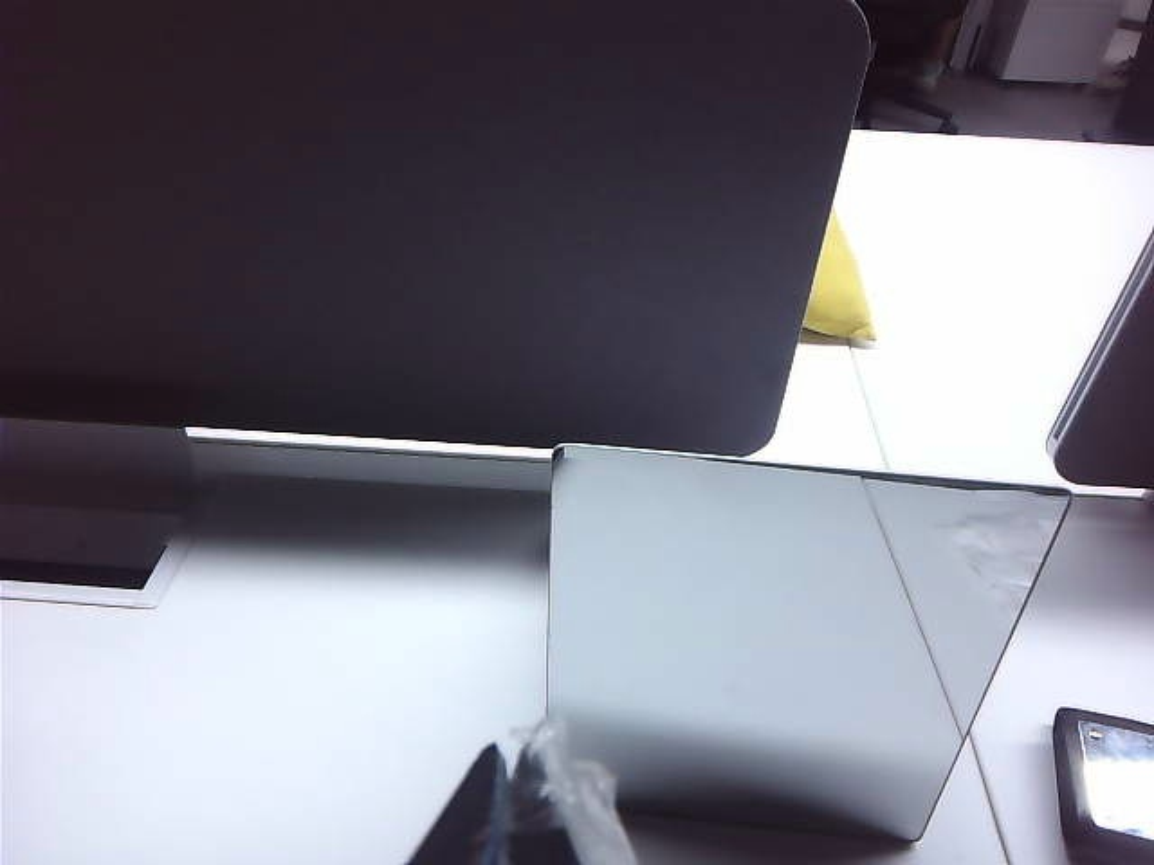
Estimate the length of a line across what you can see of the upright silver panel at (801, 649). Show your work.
True span: about 19.0 cm
Opposite edges: (549, 626), (998, 667)
Span in pixels = sqrt((998 - 549)^2 + (667 - 626)^2) = 451 px
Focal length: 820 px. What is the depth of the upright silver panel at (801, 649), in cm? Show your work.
Distance from the camera = focal length * true span / span in pixels = 820 * 19.0 / 451 = 34.5 cm
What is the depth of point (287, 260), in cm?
52.4
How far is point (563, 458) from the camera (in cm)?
30.8
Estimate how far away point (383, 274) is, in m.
0.522
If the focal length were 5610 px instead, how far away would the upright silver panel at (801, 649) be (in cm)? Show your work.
Distance from the camera = focal length * true span / span in pixels = 5610 * 19.0 / 451 = 236.3 cm
